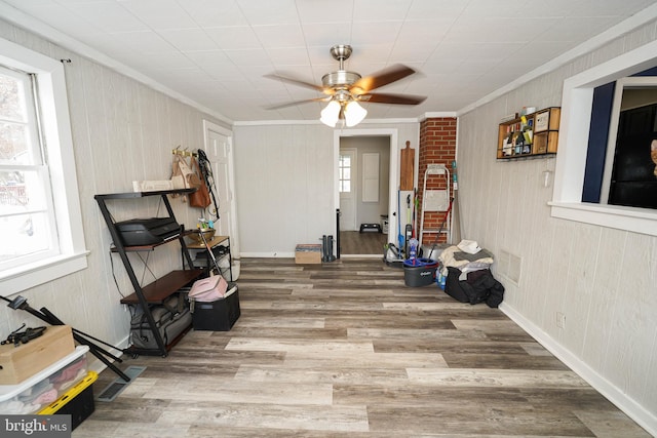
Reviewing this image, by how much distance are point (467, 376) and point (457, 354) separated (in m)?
0.25

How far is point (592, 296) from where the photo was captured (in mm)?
1901

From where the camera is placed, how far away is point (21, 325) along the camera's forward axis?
1572mm

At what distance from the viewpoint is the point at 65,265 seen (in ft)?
5.93

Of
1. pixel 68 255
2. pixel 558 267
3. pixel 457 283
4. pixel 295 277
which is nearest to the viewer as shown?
pixel 68 255

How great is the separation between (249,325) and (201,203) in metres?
1.70

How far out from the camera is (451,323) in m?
2.64

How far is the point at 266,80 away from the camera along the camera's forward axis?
2.62 metres

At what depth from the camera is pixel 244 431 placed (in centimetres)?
154

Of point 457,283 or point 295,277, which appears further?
point 295,277

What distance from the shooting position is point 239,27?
173cm

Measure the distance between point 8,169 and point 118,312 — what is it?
4.24 feet

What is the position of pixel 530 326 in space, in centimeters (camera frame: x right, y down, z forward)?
(187, 100, 248)

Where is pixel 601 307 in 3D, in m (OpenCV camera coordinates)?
(1.88, 0.61, 1.84)

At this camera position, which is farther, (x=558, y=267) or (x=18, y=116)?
(x=558, y=267)

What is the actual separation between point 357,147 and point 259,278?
4.57 meters

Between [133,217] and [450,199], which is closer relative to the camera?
[133,217]

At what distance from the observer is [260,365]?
2.08 metres

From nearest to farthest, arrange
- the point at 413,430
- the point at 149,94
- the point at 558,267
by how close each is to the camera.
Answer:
1. the point at 413,430
2. the point at 558,267
3. the point at 149,94

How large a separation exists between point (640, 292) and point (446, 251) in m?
1.98

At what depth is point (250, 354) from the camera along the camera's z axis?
2219mm

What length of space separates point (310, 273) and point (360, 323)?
1.58m

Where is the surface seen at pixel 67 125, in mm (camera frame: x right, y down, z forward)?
(-1792, -641, 1834)
